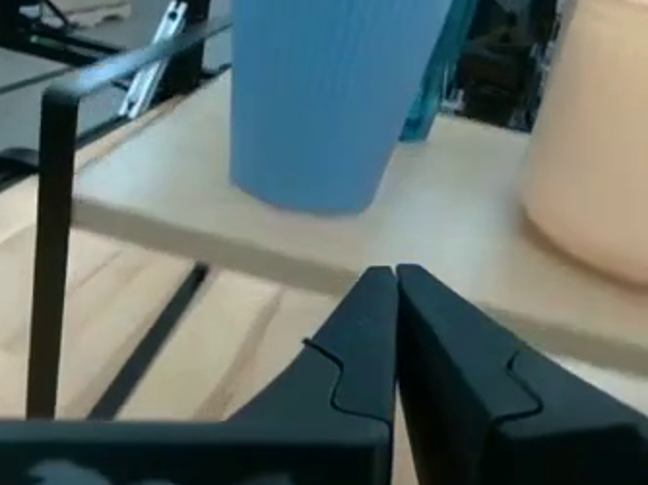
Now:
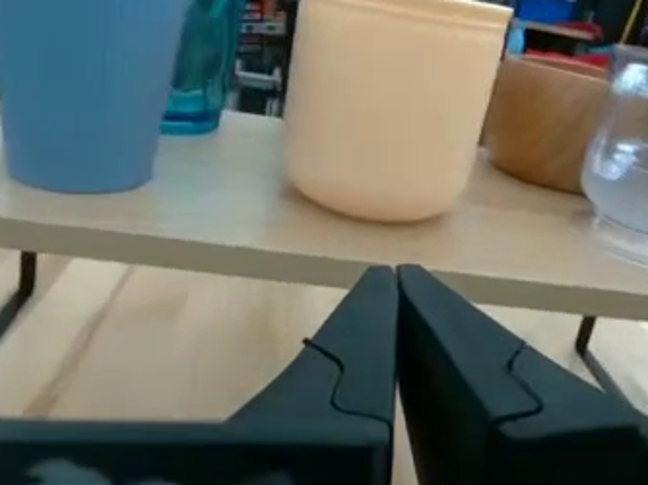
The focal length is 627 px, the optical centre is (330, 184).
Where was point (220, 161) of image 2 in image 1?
[443, 178]
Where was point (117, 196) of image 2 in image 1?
[340, 219]
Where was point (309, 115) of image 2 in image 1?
[567, 149]
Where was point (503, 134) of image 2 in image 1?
out of view
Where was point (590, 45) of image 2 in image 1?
out of view
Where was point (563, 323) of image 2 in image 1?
out of view
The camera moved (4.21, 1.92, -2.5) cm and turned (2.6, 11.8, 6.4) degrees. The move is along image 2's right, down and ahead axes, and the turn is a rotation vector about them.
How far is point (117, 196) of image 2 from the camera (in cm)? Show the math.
Match in image 1: (340, 219)
Lens distortion: small
With the camera's turn undone = (340, 219) rotated by (-2.6, -11.8, -6.4) degrees = (215, 255)
Parallax in x = 215 - 117 = 98 px
Pixels from centre = 215 - 330 = -115 px
Depth = (focal length * move right - pixels from centre * move ahead) / parallax = (627 * 4.21 - (-115) * (-2.5)) / 98 = (2639.67 - 287.5) / 98 = 2352.17 / 98 = 24.0 cm
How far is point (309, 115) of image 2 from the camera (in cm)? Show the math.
Match in image 1: (567, 149)
Lens distortion: small
With the camera's turn undone = (567, 149) rotated by (-2.6, -11.8, -6.4) degrees = (425, 161)
Parallax in x = 425 - 309 = 116 px
Pixels from centre = 425 - 330 = 95 px
Depth = (focal length * move right - pixels from centre * move ahead) / parallax = (627 * 4.21 - 95 * (-2.5)) / 116 = (2639.67 - (-237.5)) / 116 = 2877.17 / 116 = 24.8 cm
